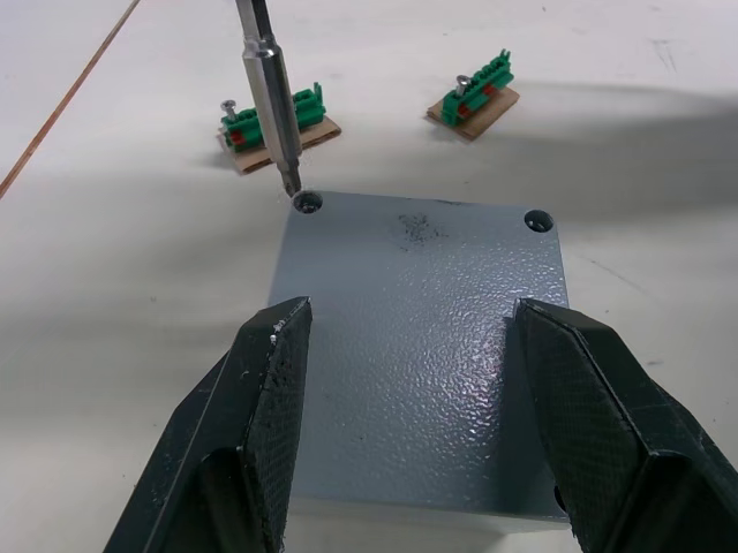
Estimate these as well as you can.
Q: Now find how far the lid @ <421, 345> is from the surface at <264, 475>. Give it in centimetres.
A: 4.6 cm
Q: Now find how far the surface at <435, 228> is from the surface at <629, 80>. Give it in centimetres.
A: 20.2 cm
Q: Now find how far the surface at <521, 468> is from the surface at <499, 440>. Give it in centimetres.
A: 0.6 cm
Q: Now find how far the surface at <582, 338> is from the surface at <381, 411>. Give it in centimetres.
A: 4.1 cm
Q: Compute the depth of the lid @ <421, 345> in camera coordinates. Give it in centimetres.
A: 9.9 cm
